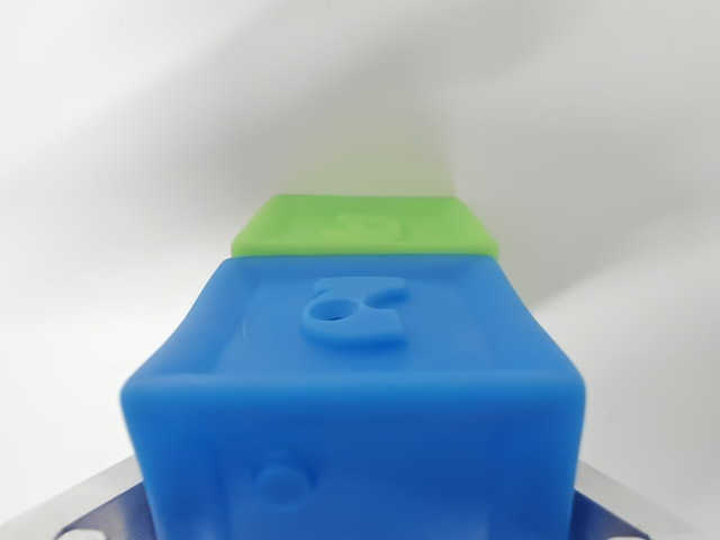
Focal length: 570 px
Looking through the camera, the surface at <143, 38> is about 0.152 m away.
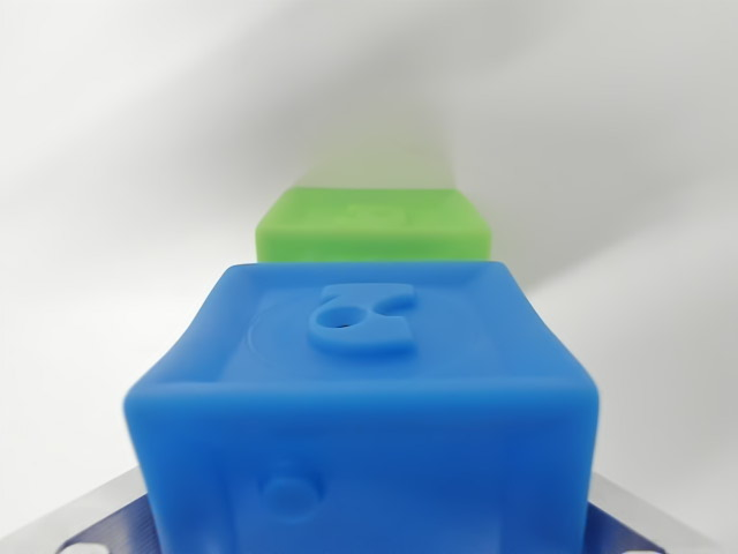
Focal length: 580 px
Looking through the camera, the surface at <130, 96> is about 0.174 m away.
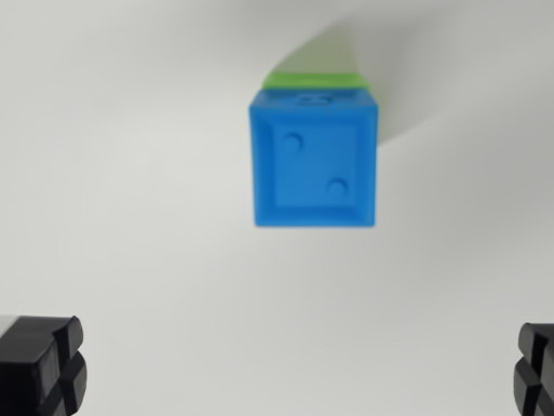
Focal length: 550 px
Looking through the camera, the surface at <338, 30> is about 0.311 m away.
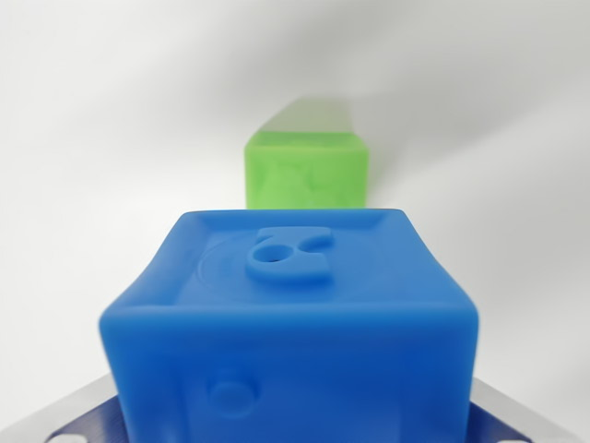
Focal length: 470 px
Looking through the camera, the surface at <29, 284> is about 0.279 m away.
